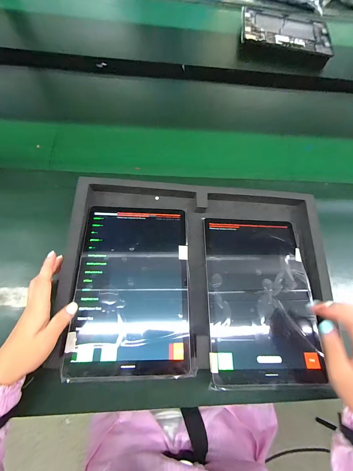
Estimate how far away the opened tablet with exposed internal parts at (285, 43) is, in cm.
63.2
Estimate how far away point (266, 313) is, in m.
0.34
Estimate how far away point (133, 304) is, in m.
0.33
